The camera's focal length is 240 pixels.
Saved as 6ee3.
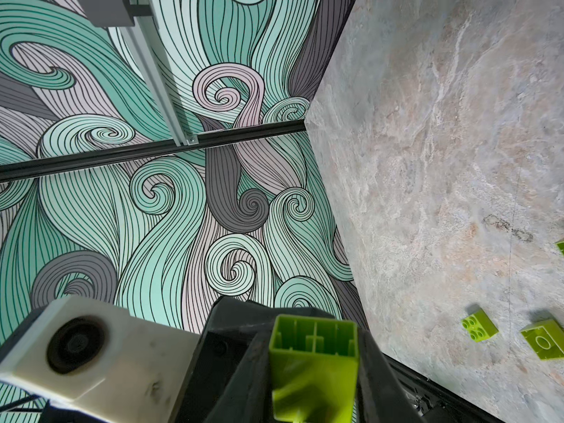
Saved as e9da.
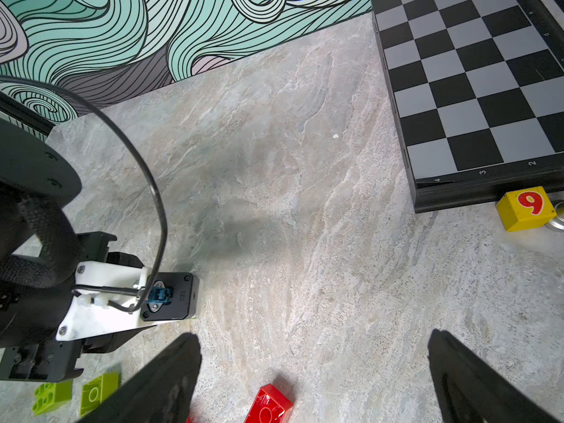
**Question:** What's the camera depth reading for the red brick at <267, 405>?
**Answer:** 23.4 cm

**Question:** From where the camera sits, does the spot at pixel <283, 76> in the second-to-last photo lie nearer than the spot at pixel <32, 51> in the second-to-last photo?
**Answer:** no

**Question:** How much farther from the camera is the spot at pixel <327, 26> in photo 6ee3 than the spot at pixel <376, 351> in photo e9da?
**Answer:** 28.1 cm

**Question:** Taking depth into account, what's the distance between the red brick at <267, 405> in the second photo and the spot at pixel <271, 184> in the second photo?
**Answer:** 23.8 cm

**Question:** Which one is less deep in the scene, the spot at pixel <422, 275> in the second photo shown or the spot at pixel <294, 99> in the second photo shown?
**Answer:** the spot at pixel <422, 275> in the second photo shown

